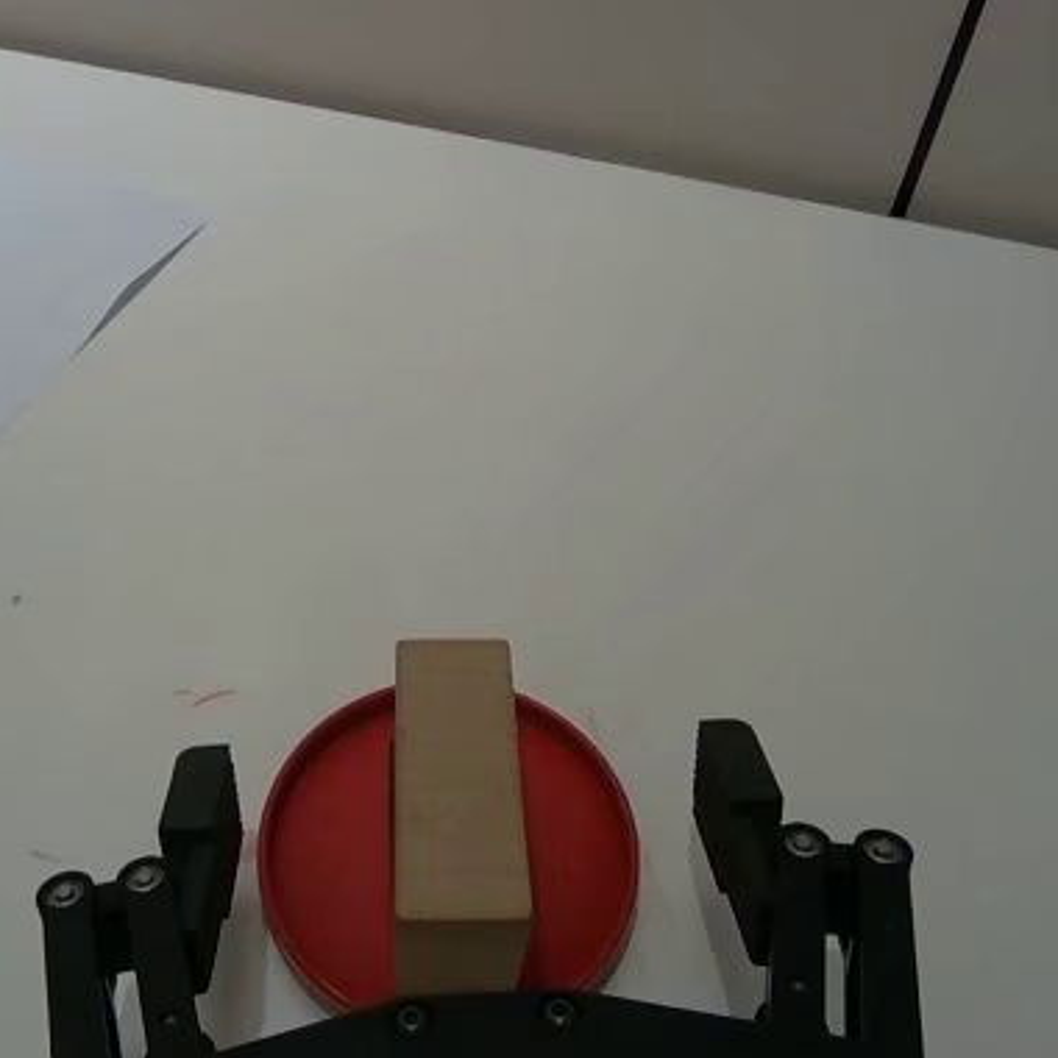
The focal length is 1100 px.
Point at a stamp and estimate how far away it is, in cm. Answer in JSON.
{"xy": [466, 778], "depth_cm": 15.8}
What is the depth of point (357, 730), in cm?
20.5
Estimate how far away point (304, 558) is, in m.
0.243
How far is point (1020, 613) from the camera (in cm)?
23.7
